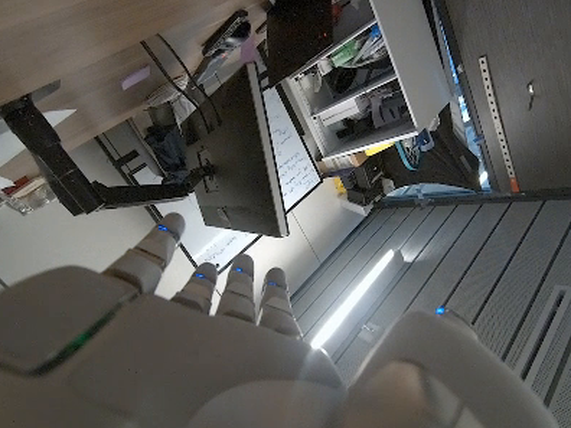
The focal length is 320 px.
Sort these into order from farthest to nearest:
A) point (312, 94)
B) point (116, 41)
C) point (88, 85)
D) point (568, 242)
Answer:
point (312, 94), point (568, 242), point (88, 85), point (116, 41)

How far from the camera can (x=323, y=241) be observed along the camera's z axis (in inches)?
104.52

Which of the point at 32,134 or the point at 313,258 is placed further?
the point at 313,258

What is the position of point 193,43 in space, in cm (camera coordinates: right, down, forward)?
(-22.5, -38.9, 83.6)

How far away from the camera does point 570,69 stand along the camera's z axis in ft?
5.078

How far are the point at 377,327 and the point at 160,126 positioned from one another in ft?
4.968

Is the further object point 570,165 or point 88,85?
point 570,165

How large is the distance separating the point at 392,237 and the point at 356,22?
1.371 m

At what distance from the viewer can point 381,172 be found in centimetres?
249.0

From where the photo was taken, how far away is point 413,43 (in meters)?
1.792

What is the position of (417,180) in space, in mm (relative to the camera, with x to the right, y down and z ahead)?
(990, -224, 2369)

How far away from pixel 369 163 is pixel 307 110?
0.584 metres

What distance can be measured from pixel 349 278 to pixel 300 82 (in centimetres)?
135.0

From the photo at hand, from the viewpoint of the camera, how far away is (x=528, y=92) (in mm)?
1720

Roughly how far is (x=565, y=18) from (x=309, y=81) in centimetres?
141.2

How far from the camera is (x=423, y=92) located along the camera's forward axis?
1.856 m

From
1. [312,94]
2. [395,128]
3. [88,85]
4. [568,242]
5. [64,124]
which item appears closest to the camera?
[88,85]

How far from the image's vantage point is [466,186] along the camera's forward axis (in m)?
2.163

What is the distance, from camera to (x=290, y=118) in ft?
7.440

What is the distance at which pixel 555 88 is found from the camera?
162.7cm

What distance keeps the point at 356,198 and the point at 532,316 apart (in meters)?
1.361

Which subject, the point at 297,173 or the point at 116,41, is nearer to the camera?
the point at 116,41

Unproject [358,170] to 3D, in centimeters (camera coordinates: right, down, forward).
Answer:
(54.8, -29.1, 238.1)
